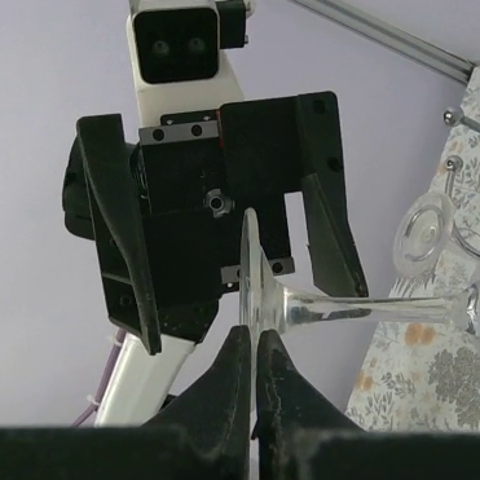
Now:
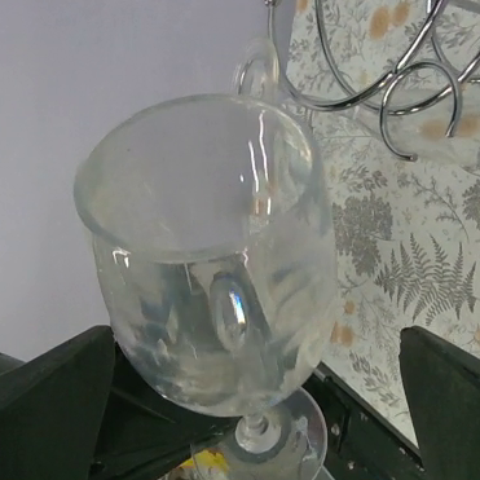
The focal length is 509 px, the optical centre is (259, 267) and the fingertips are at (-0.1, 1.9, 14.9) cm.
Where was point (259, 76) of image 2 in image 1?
[430, 224]
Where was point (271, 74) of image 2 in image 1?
[443, 223]
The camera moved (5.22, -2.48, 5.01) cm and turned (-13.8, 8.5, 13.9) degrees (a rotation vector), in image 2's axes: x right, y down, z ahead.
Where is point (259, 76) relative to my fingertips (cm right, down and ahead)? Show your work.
In image 1: (430, 224)
Lens distortion: small
With the camera's turn undone = (430, 224) rotated by (13.8, -8.5, -13.9) degrees = (327, 68)
Disparity in x = 327 - 259 = 68 px
Pixels from centre = 327 - 259 = 68 px
Depth = (focal length * move right - pixels from centre * move ahead) / disparity = (509 * 5.22 - 68 * 5.01) / 68 = (2656.98 - 340.68) / 68 = 2316.3 / 68 = 34.1 cm
Right of the camera = (x - centre x) * depth / focal length = (259 - 259) * 34.1 / 509 = 0.0 cm
Down from the camera = (y - centre y) * depth / focal length = (76 - 267) * 34.1 / 509 = -12.8 cm
Offset = (right, down, depth) - fingertips = (0.0, -12.8, 34.1) - (-0.1, 1.9, 14.9) = (0.1, -14.7, 19.2) cm
Would the fingertips close on that exact spot? no
